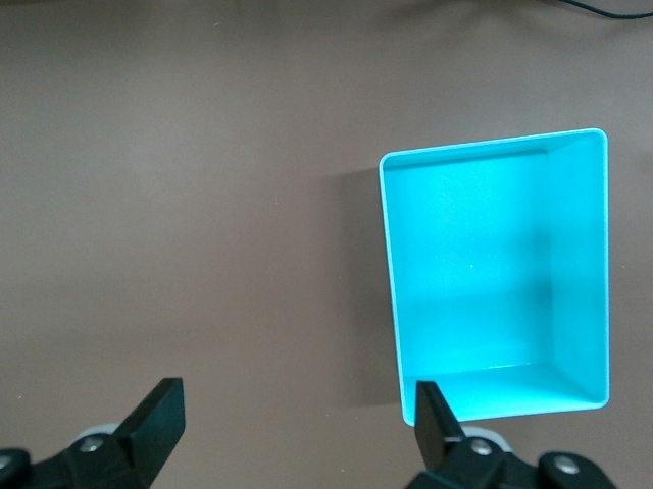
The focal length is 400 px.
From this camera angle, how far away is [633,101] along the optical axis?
0.500m

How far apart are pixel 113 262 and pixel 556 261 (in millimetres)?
603

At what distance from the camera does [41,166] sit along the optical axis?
1.744ft

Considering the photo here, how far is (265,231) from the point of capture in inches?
21.15

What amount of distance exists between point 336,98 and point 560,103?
289 mm

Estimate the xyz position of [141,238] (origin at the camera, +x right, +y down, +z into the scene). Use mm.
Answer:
(-259, -10, 543)

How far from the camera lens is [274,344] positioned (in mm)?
562

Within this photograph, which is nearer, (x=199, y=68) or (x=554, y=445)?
(x=199, y=68)

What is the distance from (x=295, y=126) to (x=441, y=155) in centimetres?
19.0

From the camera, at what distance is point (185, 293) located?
1.816 ft

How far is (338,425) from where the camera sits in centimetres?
57.8

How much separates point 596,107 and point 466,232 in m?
0.227

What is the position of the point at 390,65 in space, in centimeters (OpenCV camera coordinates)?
(7.8, -23.1, 50.1)

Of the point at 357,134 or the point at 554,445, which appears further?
the point at 554,445

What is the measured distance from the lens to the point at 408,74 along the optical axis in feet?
1.648

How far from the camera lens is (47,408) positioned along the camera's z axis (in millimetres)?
586

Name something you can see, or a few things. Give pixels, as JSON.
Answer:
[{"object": "bin", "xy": [393, 285]}]

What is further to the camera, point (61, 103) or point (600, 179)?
point (61, 103)
